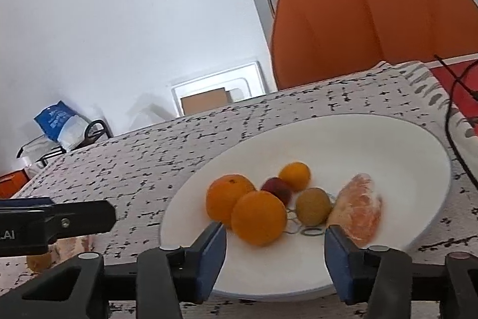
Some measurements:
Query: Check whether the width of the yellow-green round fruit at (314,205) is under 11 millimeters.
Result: no
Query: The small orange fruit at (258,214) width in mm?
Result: 37 millimeters
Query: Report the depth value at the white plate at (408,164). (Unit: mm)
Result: 260 millimeters
